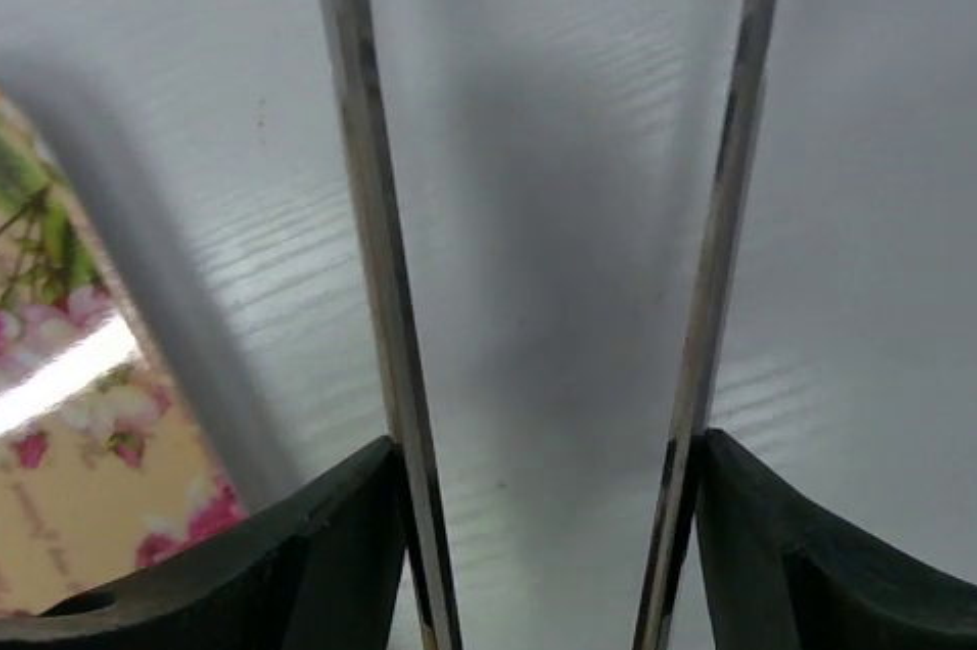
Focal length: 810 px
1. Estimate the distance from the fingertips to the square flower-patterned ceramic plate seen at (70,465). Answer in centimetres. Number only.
11.2
